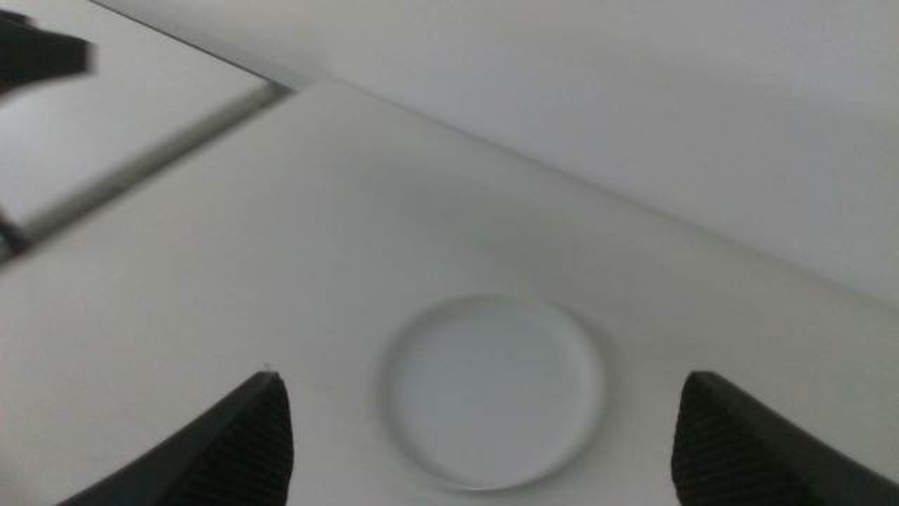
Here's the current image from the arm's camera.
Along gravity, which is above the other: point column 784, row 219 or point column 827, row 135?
point column 827, row 135
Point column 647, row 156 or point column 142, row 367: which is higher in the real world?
point column 647, row 156
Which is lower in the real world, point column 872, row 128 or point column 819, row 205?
point column 819, row 205
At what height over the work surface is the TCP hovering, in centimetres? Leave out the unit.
36.9
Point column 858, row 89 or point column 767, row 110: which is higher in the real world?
point column 858, row 89
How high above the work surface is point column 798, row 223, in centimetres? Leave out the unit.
6.1
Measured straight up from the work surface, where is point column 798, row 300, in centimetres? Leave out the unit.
0.0
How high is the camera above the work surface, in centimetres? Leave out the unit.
47.6
